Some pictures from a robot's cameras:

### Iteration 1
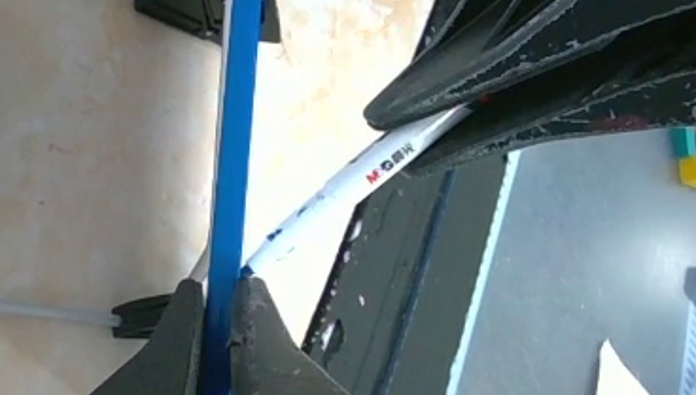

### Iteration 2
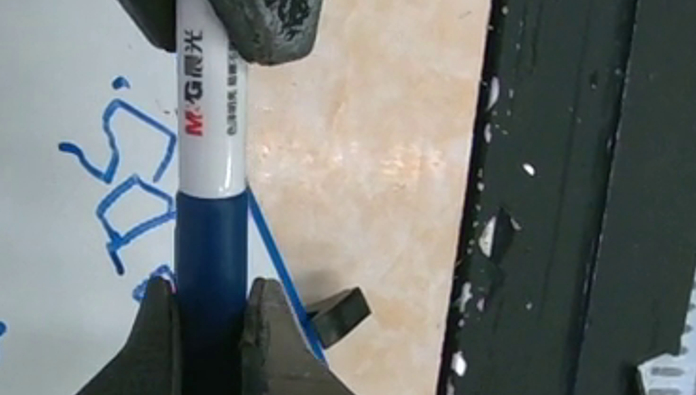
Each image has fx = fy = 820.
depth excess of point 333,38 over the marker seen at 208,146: 24 centimeters
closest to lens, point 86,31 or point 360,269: point 86,31
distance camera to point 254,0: 10 centimeters
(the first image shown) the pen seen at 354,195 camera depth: 22 centimeters
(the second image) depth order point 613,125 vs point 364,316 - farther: point 613,125
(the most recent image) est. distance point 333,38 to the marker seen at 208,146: 25 centimeters
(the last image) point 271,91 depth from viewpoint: 35 centimeters
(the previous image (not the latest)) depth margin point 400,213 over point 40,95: 19 centimeters
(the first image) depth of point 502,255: 59 centimeters
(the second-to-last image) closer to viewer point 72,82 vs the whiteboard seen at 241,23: the whiteboard seen at 241,23
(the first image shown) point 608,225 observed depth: 74 centimeters
